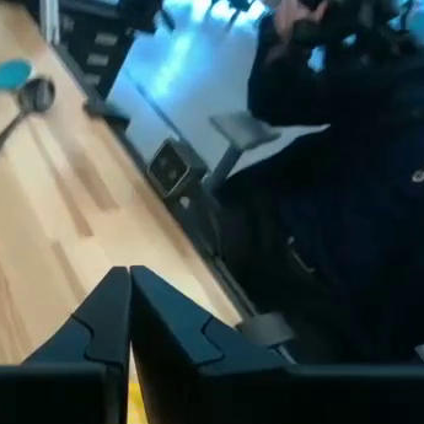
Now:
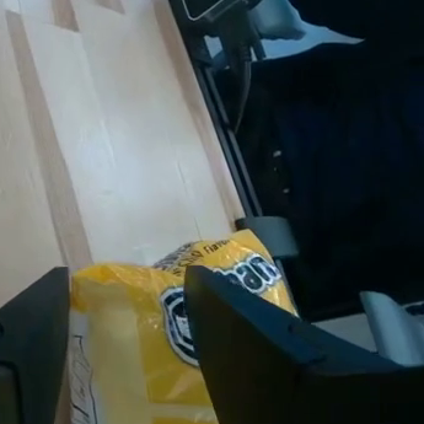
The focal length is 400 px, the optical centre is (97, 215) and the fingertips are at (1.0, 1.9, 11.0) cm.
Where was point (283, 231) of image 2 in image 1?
[277, 323]
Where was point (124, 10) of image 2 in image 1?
[119, 205]
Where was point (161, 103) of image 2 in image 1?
[159, 259]
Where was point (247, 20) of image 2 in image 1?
[201, 186]
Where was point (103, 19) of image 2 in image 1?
[108, 219]
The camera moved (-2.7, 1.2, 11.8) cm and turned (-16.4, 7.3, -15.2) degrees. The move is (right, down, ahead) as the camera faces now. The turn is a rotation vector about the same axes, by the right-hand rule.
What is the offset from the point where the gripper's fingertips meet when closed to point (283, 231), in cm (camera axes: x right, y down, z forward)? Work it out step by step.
In image 1: (277, 323)
Lens distortion: small
With the camera's turn undone = (277, 323) rotated by (16.4, -7.3, 15.2) degrees = (196, 238)
Shift in x = 196 - 283 = -87 px
Pixels from centre = 196 - 97 = 99 px
Depth = (focal length * move right - pixels from centre * move ahead) / shift = (400 * (-2.7) - 99 * 11.8) / (-87) = (-1080 - 1168.2) / (-87) = -2248.2 / (-87) = 25.8 cm
Right of the camera: about 12.2 cm
Down from the camera: about 1.1 cm
From the fingertips = (right, down, depth) - fingertips = (12.2, 1.1, 25.8) - (1.0, 1.9, 11.0) = (11.2, -0.8, 14.8) cm
Between the fingers? no
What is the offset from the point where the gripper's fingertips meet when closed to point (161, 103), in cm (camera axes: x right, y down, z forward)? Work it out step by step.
In image 1: (159, 259)
Lens distortion: small
With the camera's turn undone = (159, 259) rotated by (16.4, -7.3, 15.2) degrees = (110, 153)
Shift in x = 110 - 161 = -51 px
Pixels from centre = 110 - 97 = 13 px
Depth = (focal length * move right - pixels from centre * move ahead) / shift = (400 * (-2.7) - 13 * 11.8) / (-51) = (-1080 - 153.4) / (-51) = -1233.4 / (-51) = 24.2 cm
Right of the camera = (x - centre x) * depth / focal length = (161 - 97) * 24.2 / 400 = 3.9 cm
Down from the camera = (y - centre y) * depth / focal length = (103 - 215) * 24.2 / 400 = -6.8 cm
From the fingertips = (right, down, depth) - fingertips = (3.9, -6.8, 24.2) - (1.0, 1.9, 11.0) = (2.9, -8.7, 13.2) cm
Between the fingers? no
